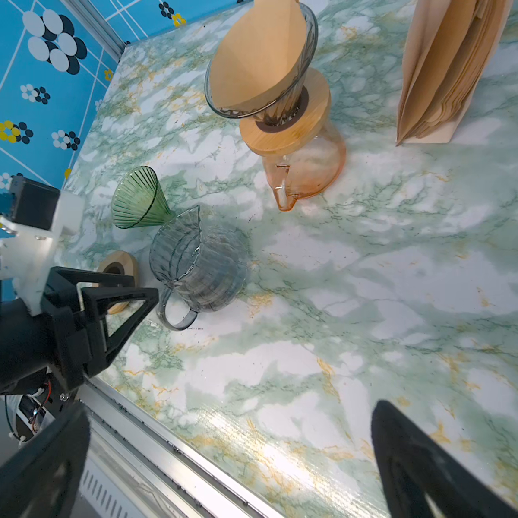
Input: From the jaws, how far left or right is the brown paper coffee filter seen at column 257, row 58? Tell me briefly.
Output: Roughly 3.2 cm to the right.
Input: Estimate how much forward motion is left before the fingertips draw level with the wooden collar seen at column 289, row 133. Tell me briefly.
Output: Estimated 24.9 cm.
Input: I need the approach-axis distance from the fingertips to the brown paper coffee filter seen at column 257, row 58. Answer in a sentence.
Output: I'd say 27.7 cm.
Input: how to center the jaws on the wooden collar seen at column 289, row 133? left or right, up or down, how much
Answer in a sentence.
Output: Translate 6.4 cm to the right and 5.7 cm up.
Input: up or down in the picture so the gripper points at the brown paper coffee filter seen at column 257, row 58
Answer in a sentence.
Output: Camera frame says up.
